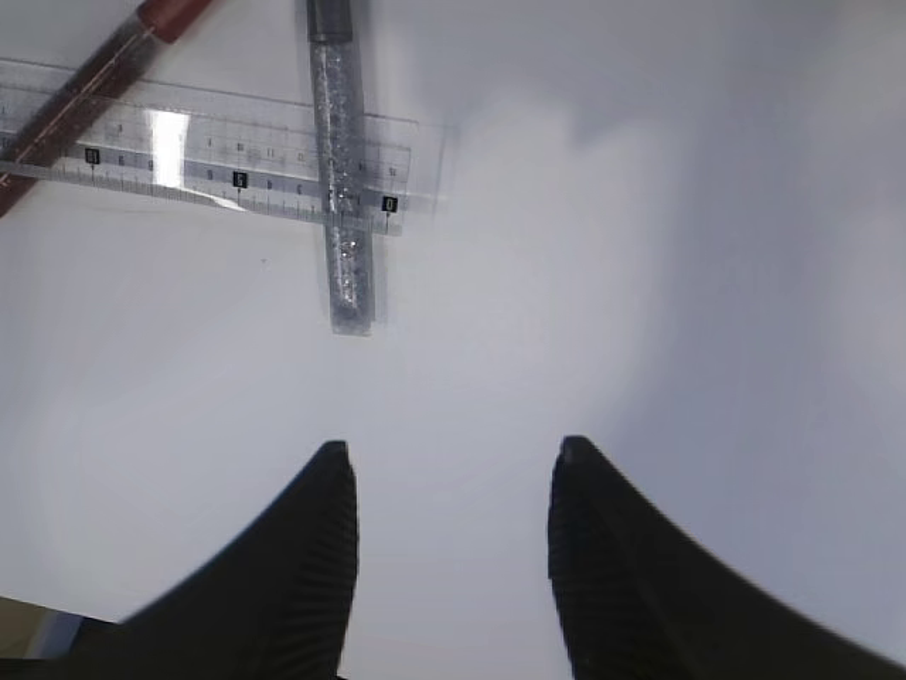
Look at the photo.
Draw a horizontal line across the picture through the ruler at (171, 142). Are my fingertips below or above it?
below
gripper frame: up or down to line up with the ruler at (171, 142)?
up
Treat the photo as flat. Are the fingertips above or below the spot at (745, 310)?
below
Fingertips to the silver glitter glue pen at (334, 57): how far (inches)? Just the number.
5.7
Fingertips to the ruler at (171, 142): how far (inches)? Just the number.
6.4
